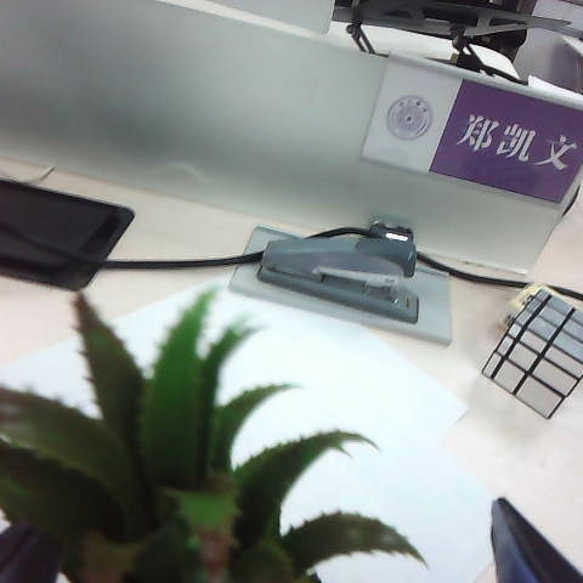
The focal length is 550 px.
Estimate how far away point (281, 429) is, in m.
0.345
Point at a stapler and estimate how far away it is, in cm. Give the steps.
Pixel: (360, 273)
Opposite edges: (266, 246), (403, 280)
Apparent span = √((403 - 266)² + (280 - 246)²) = 141 px
Actual span ≈ 11.1 cm
Distance from the camera = focal length · actual span / apparent span = 550 · 11.1 / 141 = 43.3 cm
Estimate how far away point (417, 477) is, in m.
0.340
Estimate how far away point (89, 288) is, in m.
0.404
